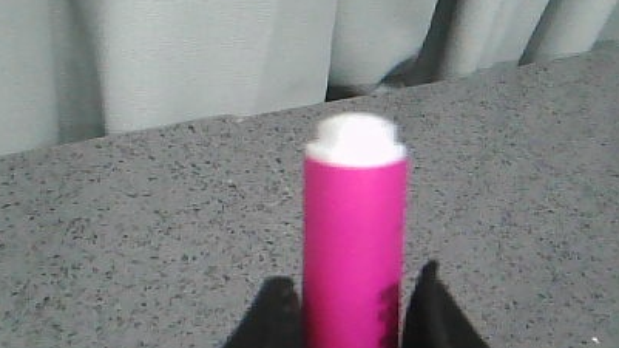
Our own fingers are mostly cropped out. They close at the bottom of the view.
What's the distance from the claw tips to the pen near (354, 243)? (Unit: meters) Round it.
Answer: 0.03
